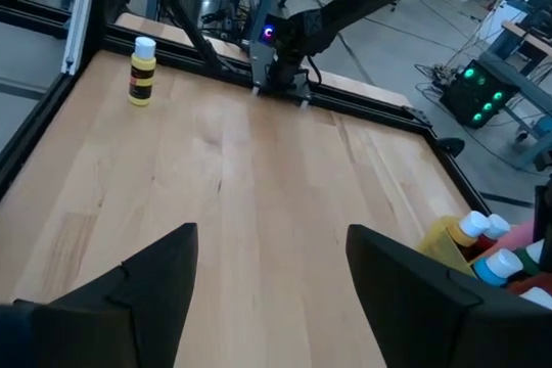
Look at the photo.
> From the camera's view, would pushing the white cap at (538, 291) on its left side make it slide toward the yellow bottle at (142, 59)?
no
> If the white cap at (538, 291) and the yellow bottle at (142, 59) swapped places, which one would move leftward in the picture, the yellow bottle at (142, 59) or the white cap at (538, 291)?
the white cap
